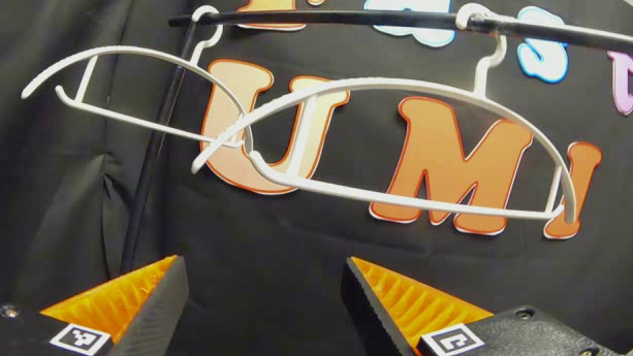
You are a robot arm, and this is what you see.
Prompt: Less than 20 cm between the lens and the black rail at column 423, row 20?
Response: No.

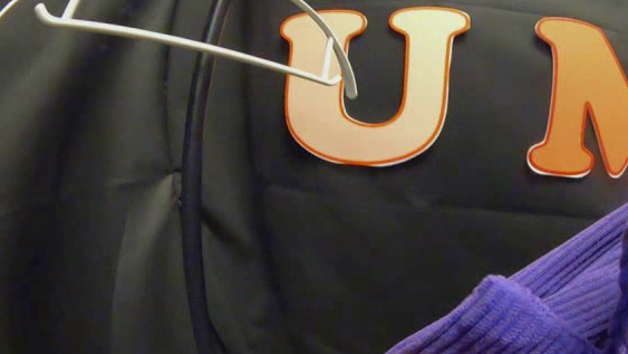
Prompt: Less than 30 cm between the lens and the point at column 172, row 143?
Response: No.

